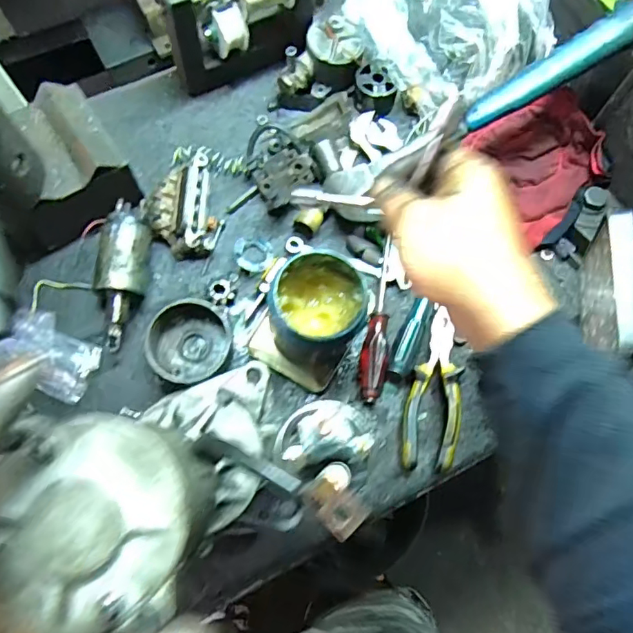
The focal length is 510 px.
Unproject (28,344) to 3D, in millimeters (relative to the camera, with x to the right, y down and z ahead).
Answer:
(-284, 28, 501)

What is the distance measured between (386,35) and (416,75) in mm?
56

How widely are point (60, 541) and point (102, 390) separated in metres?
0.356

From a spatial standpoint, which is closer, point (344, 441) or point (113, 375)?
point (344, 441)

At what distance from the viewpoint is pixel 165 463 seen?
0.658 ft

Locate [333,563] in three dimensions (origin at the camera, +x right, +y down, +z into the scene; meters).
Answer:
(0.030, 0.429, 0.883)

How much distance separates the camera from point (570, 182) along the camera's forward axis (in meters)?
0.545

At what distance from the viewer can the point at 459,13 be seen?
1.996 feet

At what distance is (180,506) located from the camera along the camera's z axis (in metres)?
0.195

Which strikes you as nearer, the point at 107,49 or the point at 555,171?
the point at 555,171

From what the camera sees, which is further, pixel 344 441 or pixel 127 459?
pixel 344 441

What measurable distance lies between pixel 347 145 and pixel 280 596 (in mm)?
722

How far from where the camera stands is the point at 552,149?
563 mm

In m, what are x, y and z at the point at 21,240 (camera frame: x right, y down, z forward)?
(-0.310, -0.080, 0.534)

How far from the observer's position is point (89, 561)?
18.5cm

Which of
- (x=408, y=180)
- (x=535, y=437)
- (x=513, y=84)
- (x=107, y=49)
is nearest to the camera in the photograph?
(x=535, y=437)

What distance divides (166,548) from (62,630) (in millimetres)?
43

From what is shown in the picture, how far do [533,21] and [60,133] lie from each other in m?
0.508

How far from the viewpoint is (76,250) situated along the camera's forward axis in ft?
1.813

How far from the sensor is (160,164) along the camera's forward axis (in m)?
0.599

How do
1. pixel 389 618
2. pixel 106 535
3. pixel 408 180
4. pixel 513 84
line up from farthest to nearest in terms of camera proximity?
1. pixel 389 618
2. pixel 513 84
3. pixel 408 180
4. pixel 106 535

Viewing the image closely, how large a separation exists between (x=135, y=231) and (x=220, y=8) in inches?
9.96

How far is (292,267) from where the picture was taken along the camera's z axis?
0.468 meters
